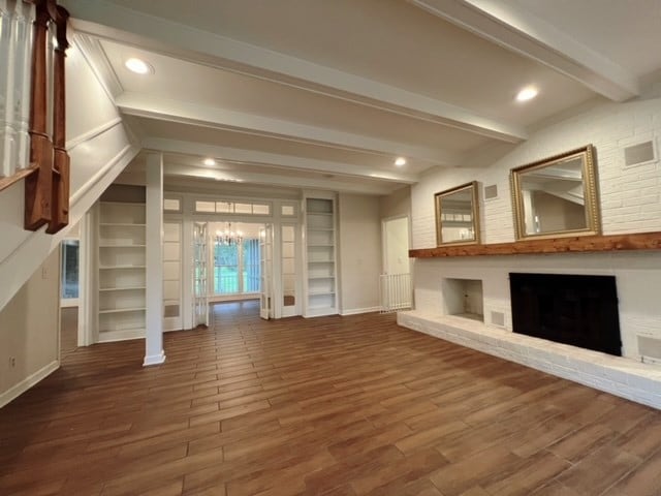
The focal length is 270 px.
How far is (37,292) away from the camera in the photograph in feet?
10.0

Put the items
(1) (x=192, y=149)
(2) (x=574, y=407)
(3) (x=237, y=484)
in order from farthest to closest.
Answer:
1. (1) (x=192, y=149)
2. (2) (x=574, y=407)
3. (3) (x=237, y=484)

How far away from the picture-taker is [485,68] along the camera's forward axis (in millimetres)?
2293

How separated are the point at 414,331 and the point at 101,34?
4894mm

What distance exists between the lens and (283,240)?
6.15m

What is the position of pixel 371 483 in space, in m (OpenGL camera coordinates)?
(0.23, -1.30, -1.51)

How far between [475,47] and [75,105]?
2.82m

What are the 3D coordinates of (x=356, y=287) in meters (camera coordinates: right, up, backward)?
(0.62, -0.93, -6.41)

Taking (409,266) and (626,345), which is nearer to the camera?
(626,345)

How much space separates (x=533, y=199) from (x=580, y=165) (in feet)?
1.84

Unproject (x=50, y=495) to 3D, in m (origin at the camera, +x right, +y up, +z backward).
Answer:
(-1.52, -1.34, -1.48)

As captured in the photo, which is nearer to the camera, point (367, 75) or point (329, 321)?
point (367, 75)

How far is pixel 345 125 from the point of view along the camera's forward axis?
3.22 m

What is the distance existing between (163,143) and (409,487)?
409 cm

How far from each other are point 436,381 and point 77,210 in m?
3.35

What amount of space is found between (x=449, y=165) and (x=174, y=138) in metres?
3.96

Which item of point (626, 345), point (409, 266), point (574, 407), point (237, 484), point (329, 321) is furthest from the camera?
point (409, 266)

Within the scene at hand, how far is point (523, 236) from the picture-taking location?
3.45 meters

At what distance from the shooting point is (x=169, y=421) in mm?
2158

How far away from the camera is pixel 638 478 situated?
1.50m

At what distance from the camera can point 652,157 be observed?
8.15 ft

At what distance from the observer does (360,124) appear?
3209 millimetres

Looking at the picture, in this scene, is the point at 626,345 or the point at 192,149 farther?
the point at 192,149
